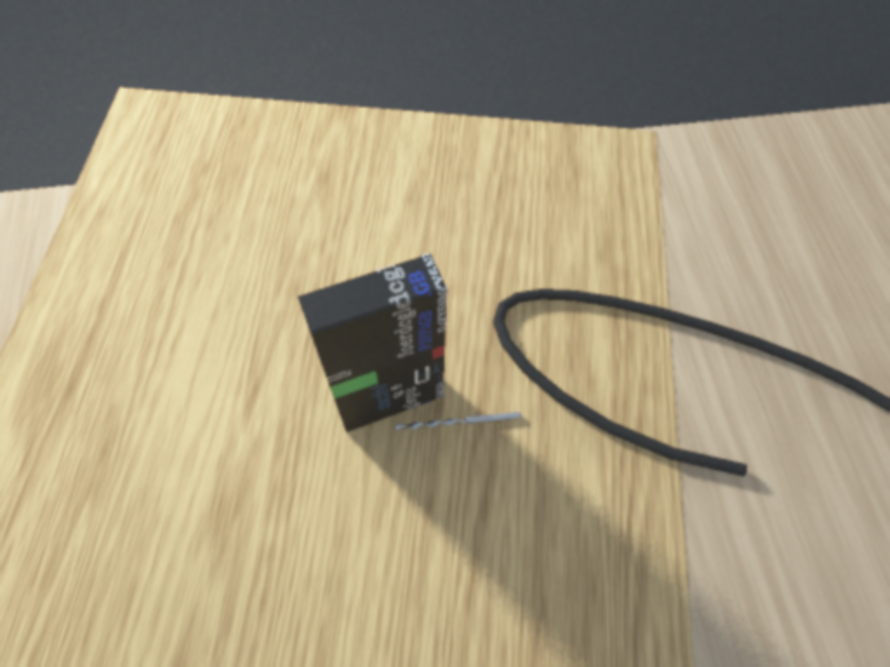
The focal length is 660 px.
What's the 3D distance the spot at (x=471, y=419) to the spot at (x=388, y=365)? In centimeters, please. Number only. 6.4
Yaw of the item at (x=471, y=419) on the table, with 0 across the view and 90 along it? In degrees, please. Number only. 6
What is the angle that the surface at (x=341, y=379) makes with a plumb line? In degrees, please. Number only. 0
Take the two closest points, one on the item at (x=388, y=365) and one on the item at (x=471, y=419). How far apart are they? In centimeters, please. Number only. 0.5
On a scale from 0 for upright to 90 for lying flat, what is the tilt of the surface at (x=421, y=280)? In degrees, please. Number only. 90
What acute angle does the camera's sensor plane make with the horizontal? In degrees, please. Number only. 27
